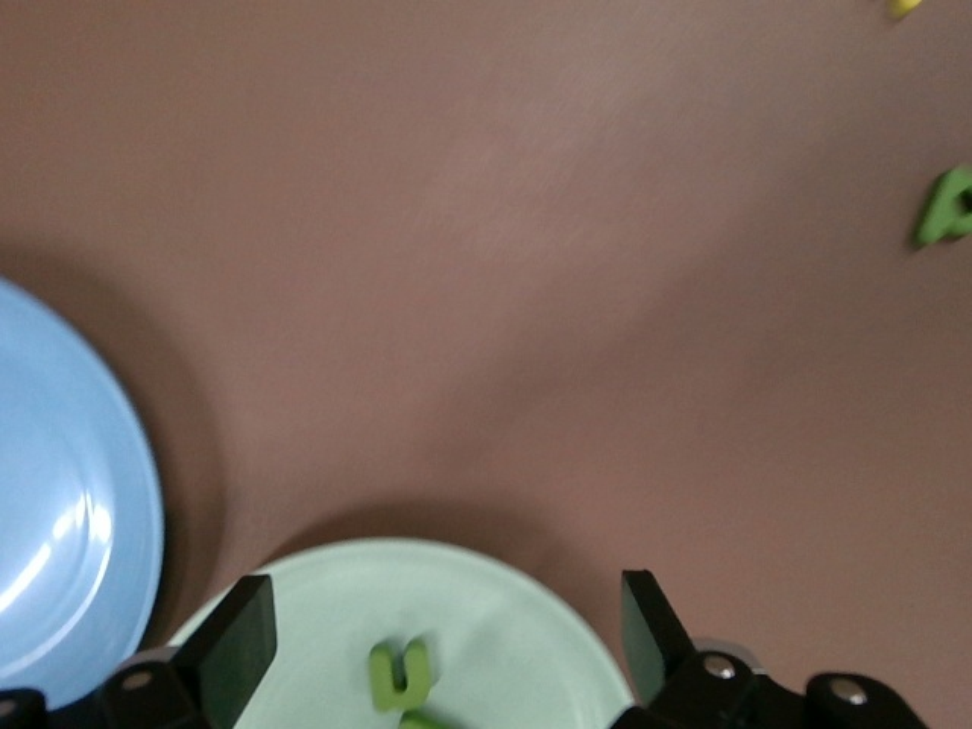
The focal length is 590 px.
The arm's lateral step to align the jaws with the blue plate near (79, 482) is 5.8 inches to the left.
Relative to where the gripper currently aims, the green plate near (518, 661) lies 0.9 inches to the right and 2.6 inches down.
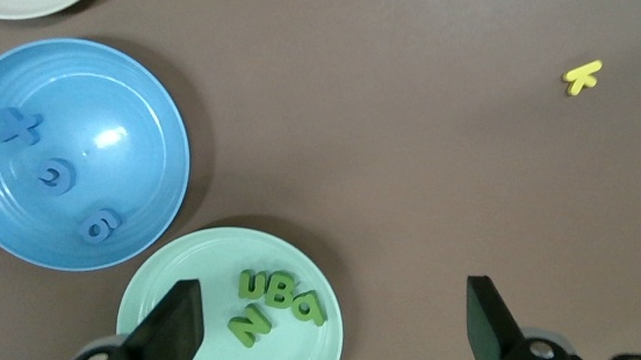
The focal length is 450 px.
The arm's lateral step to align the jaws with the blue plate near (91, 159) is 9.1 inches to the left.
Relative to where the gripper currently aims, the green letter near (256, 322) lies 3.4 inches to the left and 6.0 inches down.
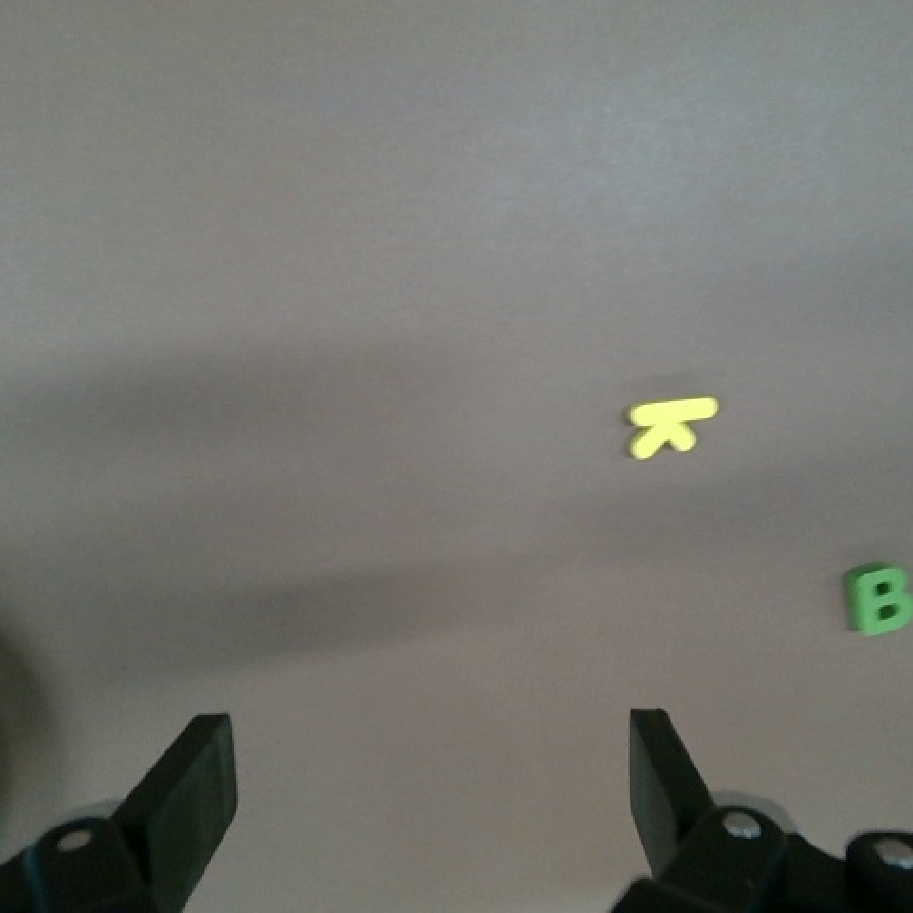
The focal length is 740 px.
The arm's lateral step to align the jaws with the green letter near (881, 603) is 7.4 inches to the right.
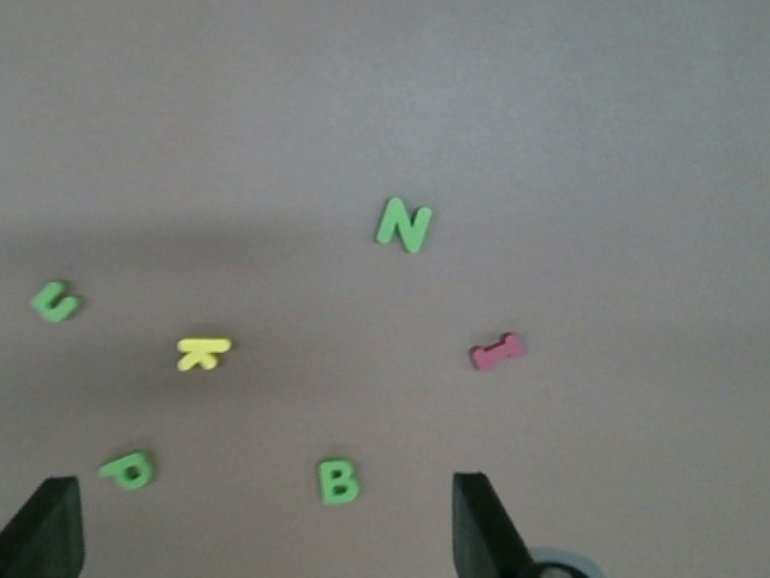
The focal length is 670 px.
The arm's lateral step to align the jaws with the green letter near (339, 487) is 1.3 inches to the right.
